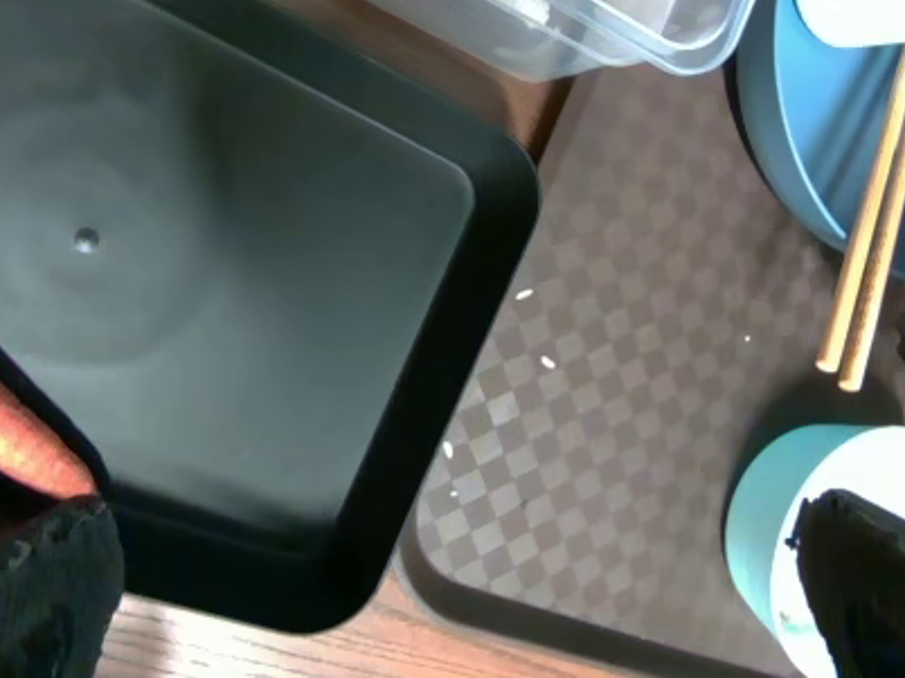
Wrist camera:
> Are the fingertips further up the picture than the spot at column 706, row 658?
yes
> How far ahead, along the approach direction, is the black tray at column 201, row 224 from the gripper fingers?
roughly 17 centimetres
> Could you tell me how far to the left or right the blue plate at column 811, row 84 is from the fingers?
right: 17 centimetres
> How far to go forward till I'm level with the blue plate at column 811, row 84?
roughly 28 centimetres
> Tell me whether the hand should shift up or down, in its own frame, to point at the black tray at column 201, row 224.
down
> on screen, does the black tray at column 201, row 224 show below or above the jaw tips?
above
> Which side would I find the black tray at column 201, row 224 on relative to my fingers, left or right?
left
